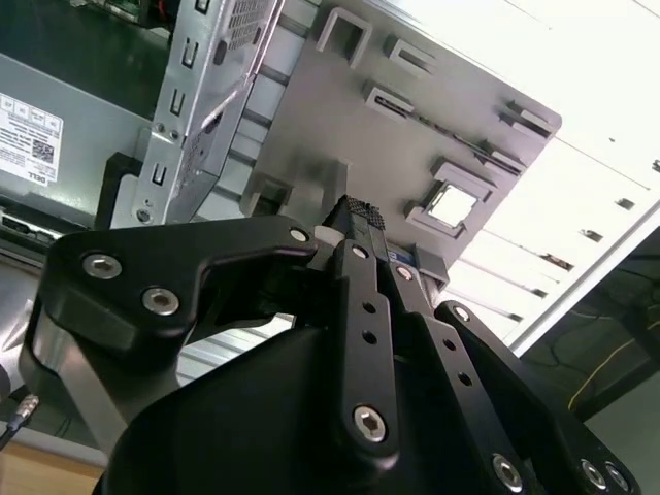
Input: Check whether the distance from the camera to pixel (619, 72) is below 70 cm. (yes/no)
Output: Yes
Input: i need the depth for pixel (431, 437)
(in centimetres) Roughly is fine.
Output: 8 cm
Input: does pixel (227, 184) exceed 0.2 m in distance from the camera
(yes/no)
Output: Yes
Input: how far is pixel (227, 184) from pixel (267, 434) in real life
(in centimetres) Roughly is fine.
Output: 34 cm
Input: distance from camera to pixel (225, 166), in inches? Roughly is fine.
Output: 15 in
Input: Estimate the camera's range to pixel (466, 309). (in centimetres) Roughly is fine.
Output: 13 cm
